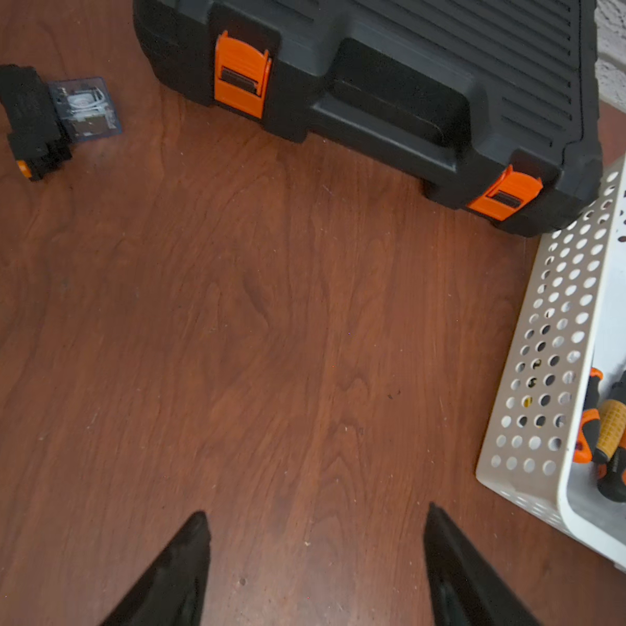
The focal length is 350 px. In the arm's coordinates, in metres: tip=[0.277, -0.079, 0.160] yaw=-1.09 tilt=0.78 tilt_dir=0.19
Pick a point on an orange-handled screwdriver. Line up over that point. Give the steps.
Orange-handled screwdriver: at (587, 442)
Going straight down, the gripper lands at: (256, 462)
Error right in the picture ≈ 0.266 m
Error up in the picture ≈ 0.008 m
Picture right, in the arm's axes = (cos(yaw), sin(yaw)) = (cos(-1.09), sin(-1.09)) = (0.462, -0.887)
Picture up, in the arm's axes = (-sin(yaw), cos(yaw)) = (0.887, 0.462)
Move = error right × picture right + error up × picture up = 0.266 × (0.462, -0.887) + 0.008 × (0.887, 0.462) = (0.130, -0.232) m
New position = tip + move = (0.277, -0.079) + (0.130, -0.232) = (0.407, -0.311) m
Distance to move = √(0.130² + (-0.232)²) = 0.266 m
Lined up before the move (within 0.02 m)? 0.266 ≥ 0.02, so no
